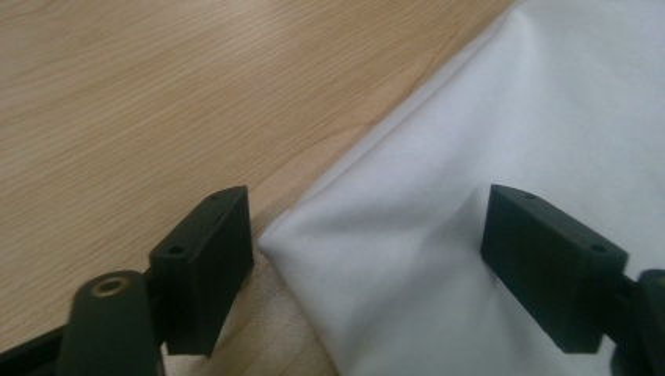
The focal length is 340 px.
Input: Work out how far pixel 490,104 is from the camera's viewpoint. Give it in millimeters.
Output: It's about 131 millimeters away.
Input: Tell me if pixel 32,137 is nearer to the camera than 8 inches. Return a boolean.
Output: true
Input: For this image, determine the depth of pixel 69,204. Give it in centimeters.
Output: I'd say 11.0 centimeters.
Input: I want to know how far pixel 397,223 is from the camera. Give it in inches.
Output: About 3.6 inches from the camera.
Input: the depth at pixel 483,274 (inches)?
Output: Looks like 3.5 inches.
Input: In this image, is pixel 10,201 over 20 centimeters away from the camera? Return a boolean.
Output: false
